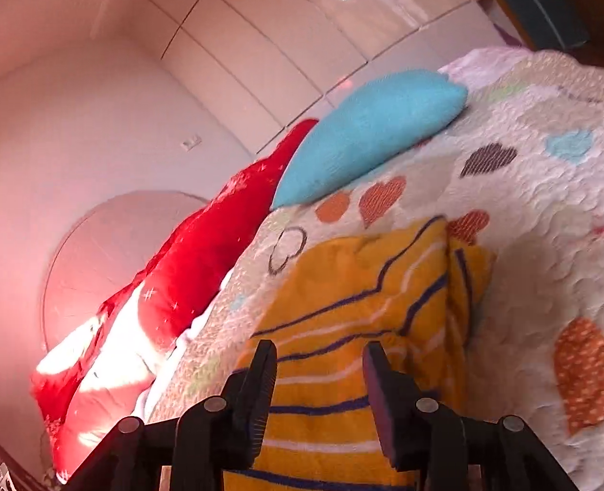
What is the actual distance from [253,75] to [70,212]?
1587mm

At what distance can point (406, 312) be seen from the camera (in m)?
0.15

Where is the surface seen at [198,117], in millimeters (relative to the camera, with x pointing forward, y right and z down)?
(2211, -871, -1080)

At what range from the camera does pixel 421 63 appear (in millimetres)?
1510

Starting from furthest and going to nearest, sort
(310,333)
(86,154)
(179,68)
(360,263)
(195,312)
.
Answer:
(179,68) → (86,154) → (195,312) → (360,263) → (310,333)

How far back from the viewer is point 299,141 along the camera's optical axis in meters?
1.10

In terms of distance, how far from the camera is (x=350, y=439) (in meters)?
0.11

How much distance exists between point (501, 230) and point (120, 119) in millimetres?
2274

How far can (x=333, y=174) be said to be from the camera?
535 mm

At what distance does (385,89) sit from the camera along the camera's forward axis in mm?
436

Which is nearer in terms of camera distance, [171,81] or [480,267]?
[480,267]

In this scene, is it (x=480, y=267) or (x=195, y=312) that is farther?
(x=195, y=312)

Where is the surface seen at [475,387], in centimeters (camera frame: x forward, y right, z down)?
(12.5, 9.3, 7.5)

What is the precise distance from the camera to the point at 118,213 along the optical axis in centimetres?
148.7

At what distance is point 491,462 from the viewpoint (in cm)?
5.2

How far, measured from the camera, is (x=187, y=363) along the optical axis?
489mm

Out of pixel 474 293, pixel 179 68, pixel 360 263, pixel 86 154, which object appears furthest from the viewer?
pixel 179 68

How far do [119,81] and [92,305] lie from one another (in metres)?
1.72

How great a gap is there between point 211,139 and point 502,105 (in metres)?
2.26

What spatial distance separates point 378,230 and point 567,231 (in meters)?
0.23

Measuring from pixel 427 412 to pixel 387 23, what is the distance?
2.03m

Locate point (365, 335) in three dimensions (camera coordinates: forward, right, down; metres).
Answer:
(0.156, 0.035, 0.050)

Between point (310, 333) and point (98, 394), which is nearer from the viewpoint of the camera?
point (310, 333)
